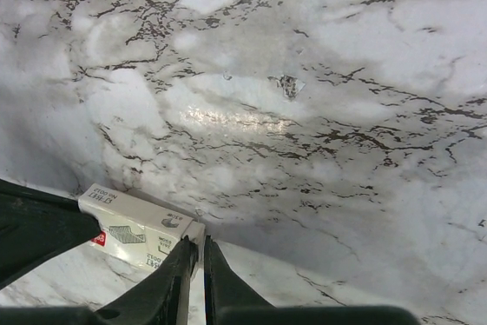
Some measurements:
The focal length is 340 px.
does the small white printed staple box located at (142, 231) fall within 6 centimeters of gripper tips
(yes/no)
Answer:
yes
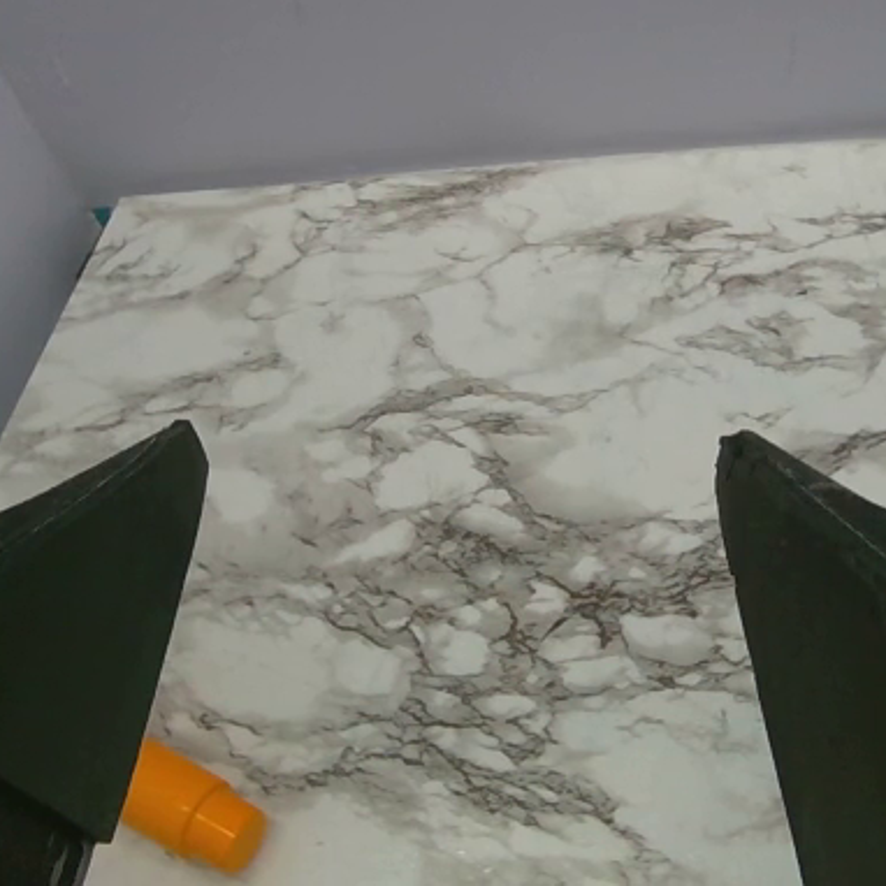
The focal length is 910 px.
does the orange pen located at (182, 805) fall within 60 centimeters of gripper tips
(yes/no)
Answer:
yes
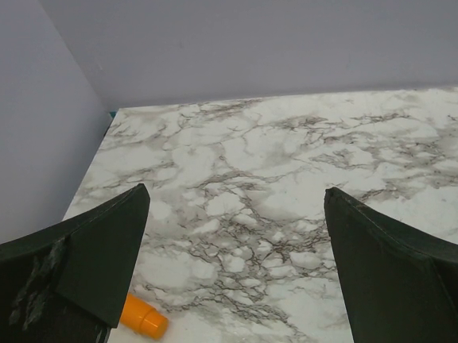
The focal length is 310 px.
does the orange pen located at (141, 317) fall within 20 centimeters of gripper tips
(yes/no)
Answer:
no
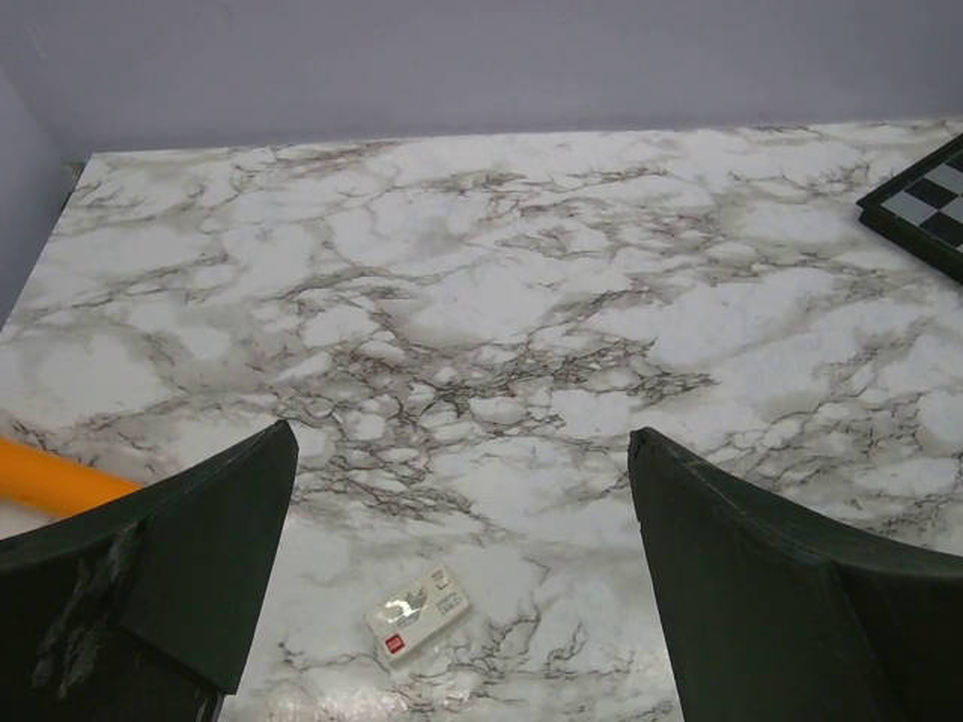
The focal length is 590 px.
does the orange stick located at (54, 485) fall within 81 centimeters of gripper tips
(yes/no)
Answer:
yes
